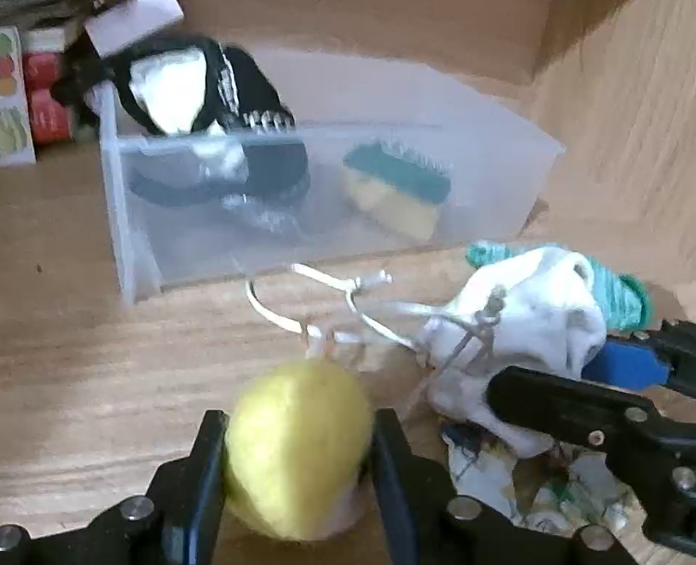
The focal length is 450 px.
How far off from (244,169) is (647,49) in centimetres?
43.8

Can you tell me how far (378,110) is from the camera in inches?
13.77

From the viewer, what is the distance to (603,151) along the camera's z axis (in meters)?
0.43

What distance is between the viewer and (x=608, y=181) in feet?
1.40

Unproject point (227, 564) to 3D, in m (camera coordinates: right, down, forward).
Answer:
(-0.033, 0.082, 0.109)

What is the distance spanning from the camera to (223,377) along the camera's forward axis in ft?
0.53

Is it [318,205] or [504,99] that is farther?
[504,99]

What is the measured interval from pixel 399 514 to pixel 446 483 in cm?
1.3

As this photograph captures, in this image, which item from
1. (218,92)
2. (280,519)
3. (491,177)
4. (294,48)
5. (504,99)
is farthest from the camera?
(504,99)

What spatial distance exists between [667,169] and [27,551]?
50.7 cm

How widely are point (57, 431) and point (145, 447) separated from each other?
0.03 metres

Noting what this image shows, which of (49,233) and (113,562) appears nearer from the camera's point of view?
(113,562)

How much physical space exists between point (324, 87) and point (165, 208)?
0.20 meters

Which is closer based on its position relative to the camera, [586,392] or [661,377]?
[586,392]

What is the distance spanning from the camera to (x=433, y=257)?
25.4 cm

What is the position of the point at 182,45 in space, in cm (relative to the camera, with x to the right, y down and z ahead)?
(-8.1, -12.4, 19.8)

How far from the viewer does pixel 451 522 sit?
7.2 centimetres

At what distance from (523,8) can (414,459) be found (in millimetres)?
538

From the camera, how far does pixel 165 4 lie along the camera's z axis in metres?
0.27

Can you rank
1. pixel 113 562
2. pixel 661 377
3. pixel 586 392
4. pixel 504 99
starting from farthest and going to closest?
pixel 504 99, pixel 661 377, pixel 586 392, pixel 113 562

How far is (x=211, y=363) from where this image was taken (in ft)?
0.55

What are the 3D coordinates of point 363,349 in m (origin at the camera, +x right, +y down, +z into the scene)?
(0.007, 0.028, 0.188)

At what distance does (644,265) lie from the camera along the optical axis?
32.2cm
